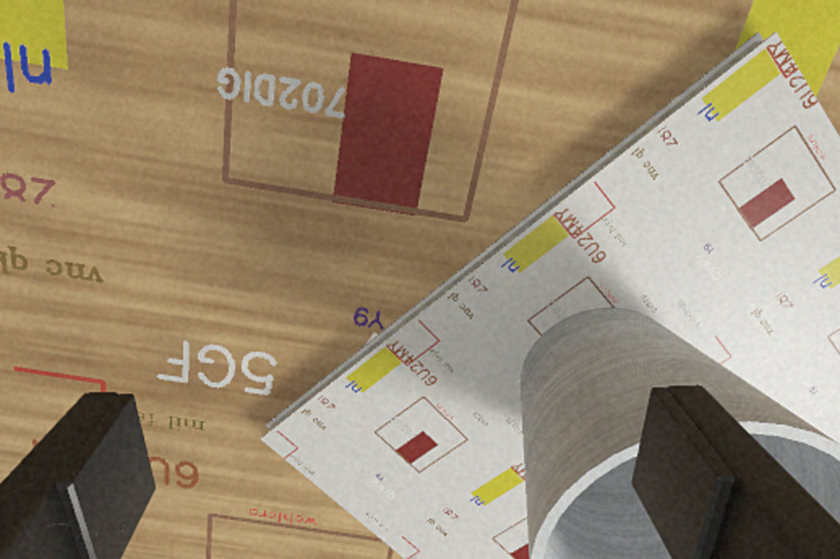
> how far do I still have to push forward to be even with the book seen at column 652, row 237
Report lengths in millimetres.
About 110 millimetres.
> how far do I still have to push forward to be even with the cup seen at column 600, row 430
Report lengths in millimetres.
About 38 millimetres.
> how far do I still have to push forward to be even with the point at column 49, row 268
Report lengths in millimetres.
About 127 millimetres.
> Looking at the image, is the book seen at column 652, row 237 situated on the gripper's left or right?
Right, I think.
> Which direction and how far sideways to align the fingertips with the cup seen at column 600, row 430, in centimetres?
Looks like 5.2 centimetres to the right.
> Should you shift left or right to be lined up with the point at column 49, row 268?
The answer is left.
